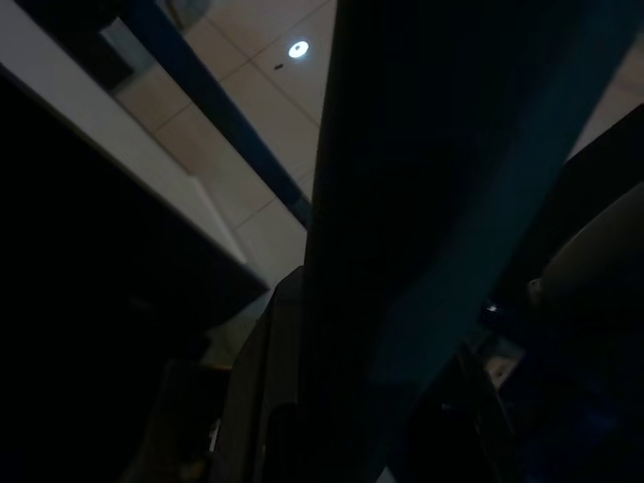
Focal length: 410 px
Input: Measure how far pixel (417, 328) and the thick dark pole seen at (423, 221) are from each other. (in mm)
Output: 19 mm
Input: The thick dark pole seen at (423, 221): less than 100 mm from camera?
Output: yes
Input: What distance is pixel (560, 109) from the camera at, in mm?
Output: 53 mm
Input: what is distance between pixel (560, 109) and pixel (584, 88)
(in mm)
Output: 4 mm
